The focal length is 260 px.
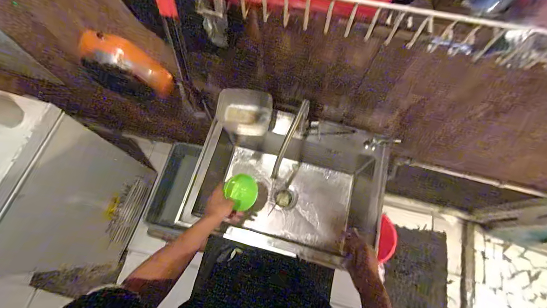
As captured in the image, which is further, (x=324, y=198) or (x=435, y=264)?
(x=435, y=264)

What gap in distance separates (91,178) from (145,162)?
1.092 ft

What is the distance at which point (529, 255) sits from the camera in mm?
1445

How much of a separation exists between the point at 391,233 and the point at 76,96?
1.51 metres

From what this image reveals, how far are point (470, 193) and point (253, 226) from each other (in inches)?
50.86

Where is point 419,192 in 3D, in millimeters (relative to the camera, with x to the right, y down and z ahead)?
(872, 231, 1538)

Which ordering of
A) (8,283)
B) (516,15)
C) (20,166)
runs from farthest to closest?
(8,283), (20,166), (516,15)

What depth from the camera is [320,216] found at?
103.7 centimetres

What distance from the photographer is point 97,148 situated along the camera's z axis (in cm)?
113.2

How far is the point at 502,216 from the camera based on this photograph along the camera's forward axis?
1.45 metres

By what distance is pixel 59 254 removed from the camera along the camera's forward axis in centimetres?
104.5

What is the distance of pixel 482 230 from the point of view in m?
1.51

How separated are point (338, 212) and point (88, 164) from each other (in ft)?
3.51

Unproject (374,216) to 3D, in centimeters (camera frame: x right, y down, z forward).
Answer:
(32.4, 19.9, 82.4)

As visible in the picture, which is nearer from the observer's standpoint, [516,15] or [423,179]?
[516,15]

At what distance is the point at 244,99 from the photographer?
2.949 feet

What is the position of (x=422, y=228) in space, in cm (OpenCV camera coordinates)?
(88.6, 44.0, 152.8)

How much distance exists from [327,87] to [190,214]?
0.60 meters

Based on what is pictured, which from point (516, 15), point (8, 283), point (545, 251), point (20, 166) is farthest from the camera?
point (545, 251)

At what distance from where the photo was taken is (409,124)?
0.81 m

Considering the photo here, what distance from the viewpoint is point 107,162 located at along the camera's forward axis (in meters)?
1.21

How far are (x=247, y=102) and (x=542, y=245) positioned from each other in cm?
179.8

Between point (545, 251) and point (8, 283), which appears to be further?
point (545, 251)
